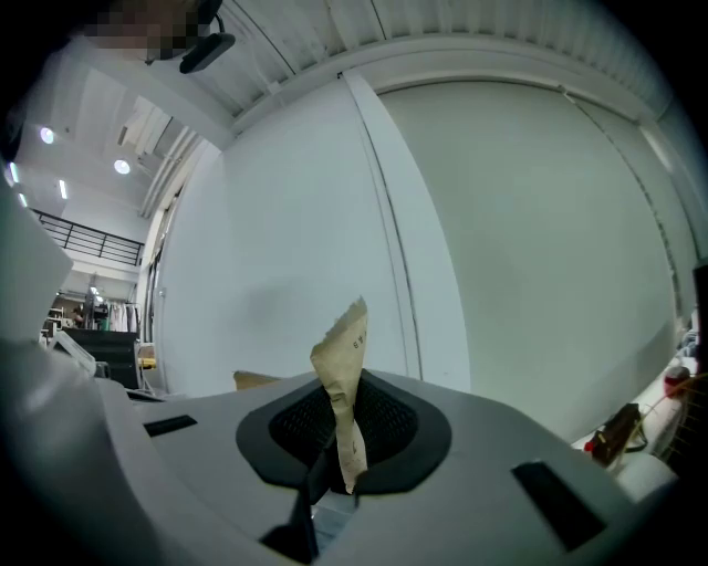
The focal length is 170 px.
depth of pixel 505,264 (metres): 0.323
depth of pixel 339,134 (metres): 0.552
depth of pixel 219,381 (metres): 0.522
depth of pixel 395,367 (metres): 0.327
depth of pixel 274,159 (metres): 0.660
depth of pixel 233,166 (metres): 0.847
